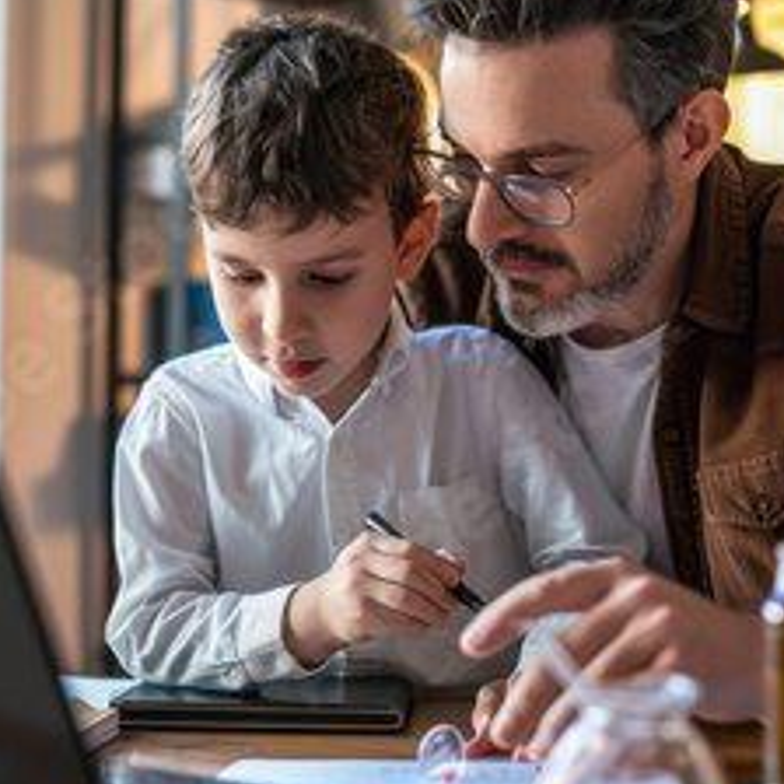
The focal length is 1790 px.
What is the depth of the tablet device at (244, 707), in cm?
134.5
